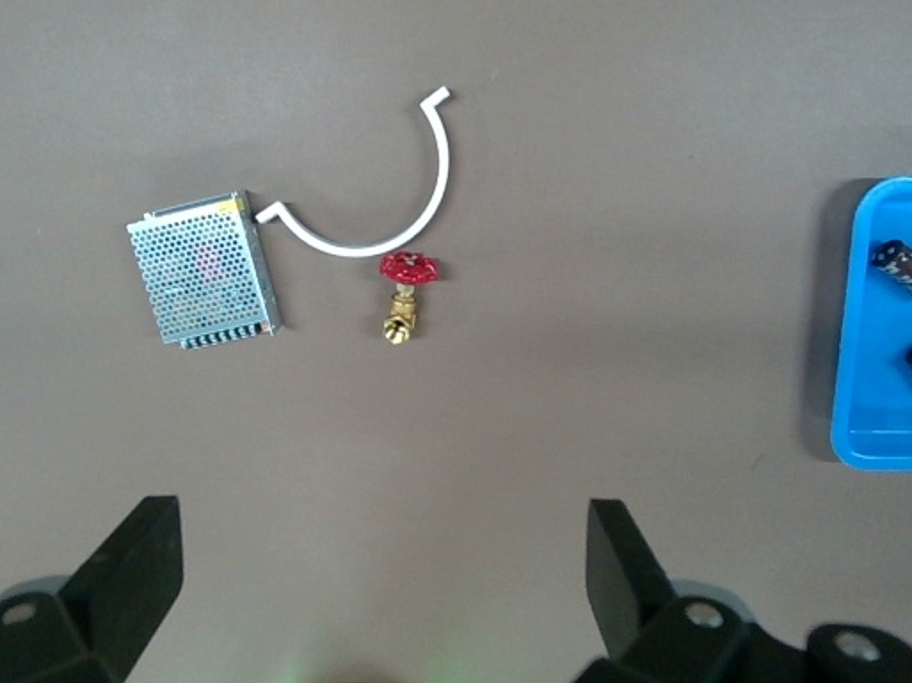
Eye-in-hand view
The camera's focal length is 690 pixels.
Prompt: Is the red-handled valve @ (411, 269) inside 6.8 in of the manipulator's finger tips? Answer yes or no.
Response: No.

